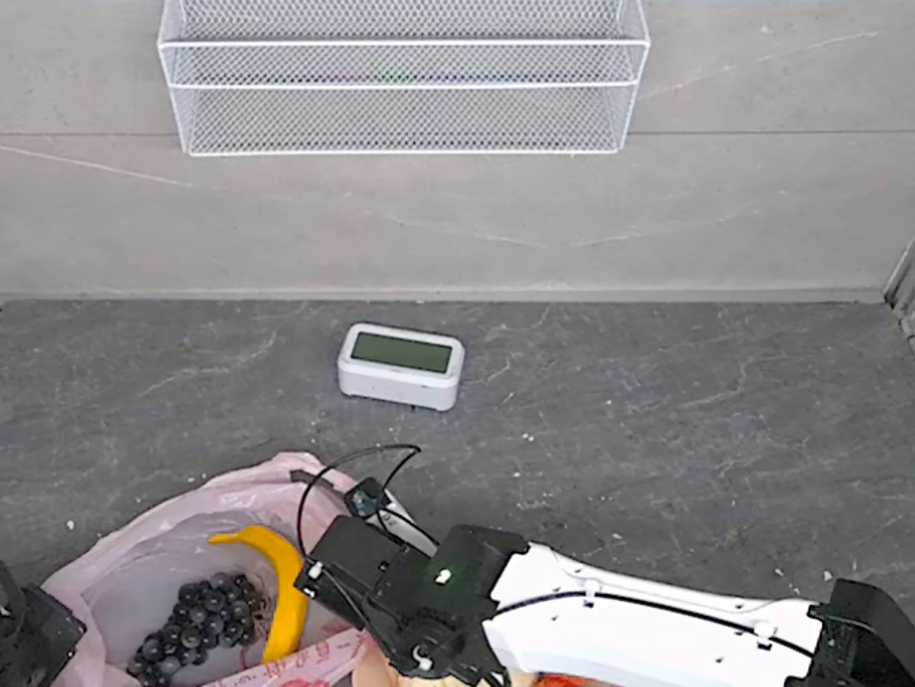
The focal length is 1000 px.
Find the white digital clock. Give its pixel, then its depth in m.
(377, 363), 1.108 m
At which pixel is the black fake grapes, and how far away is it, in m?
(213, 615), 0.906 m
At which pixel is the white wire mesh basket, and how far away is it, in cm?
(312, 74), 102.6 cm
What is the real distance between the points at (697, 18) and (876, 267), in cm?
45.2
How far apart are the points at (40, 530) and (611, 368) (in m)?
0.657
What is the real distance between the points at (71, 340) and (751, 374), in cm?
80.6
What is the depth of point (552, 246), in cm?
121.3
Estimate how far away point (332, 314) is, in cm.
122.3
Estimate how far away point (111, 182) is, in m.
1.138
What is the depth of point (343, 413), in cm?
112.0
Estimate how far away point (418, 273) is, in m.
1.246
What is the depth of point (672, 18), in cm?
98.9
